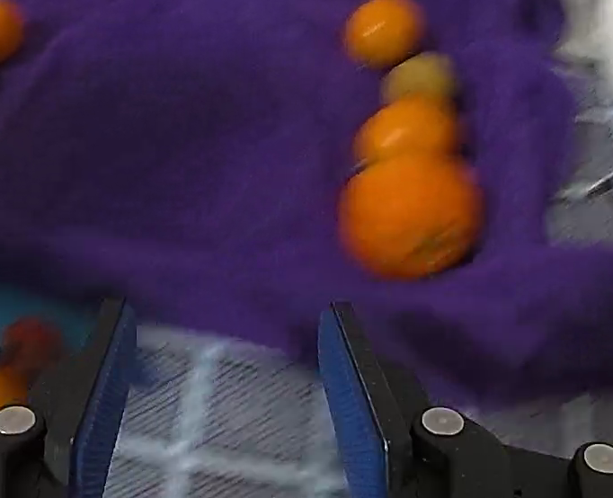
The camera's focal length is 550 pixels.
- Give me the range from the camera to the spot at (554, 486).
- 0.074 meters
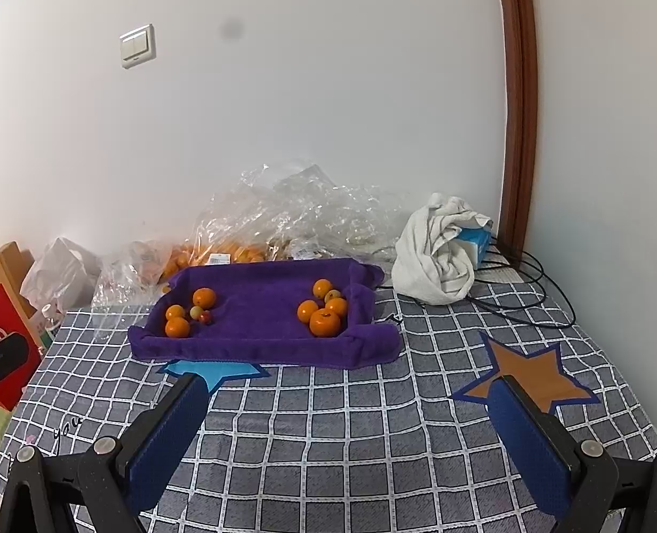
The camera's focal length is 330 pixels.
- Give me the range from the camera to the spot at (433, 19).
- 0.494 meters
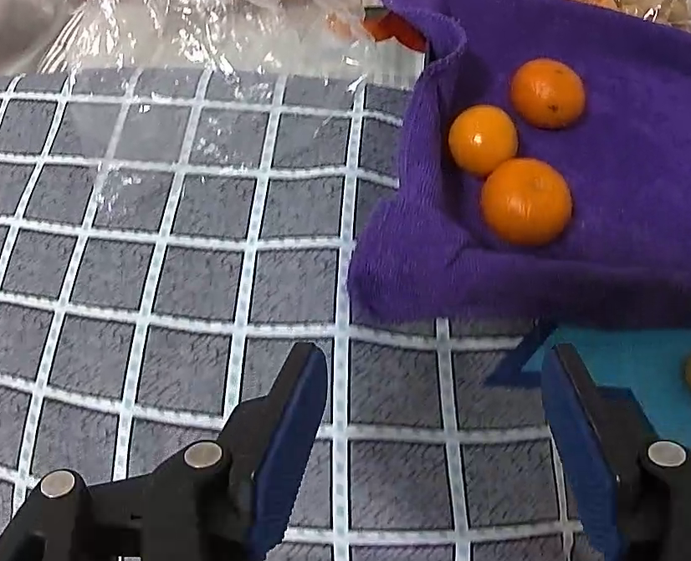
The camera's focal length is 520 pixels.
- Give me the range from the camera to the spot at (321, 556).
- 0.164 meters
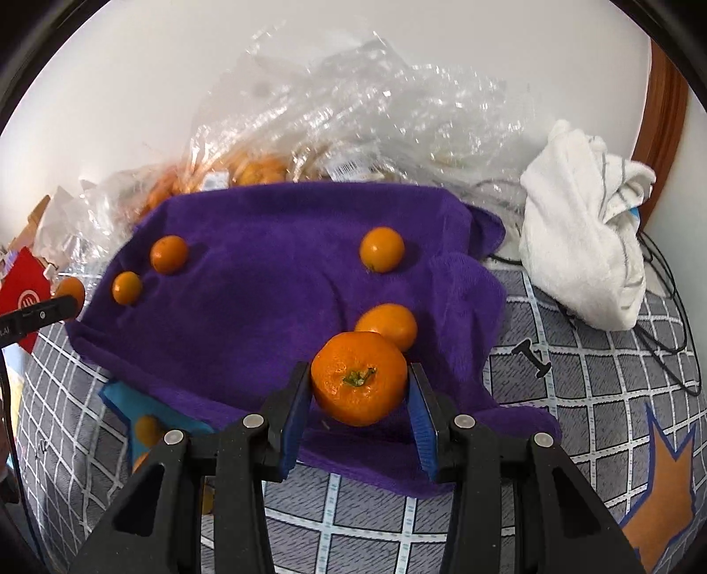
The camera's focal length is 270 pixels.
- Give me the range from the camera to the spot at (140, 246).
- 0.223 meters
